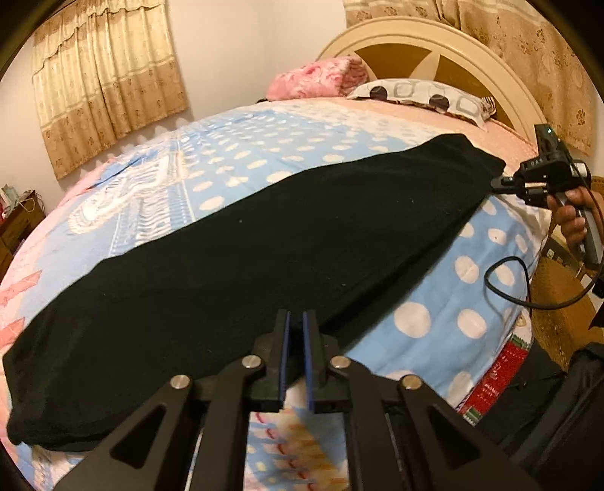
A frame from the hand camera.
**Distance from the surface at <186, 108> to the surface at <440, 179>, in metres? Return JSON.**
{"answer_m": 2.299}

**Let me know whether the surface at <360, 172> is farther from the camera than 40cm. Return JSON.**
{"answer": false}

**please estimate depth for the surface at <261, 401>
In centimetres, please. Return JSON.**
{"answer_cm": 6.3}

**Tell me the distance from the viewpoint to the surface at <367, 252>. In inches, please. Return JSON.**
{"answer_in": 6.7}

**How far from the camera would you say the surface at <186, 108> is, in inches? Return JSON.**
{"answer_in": 66.1}

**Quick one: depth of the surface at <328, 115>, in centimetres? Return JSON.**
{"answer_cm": 58.3}

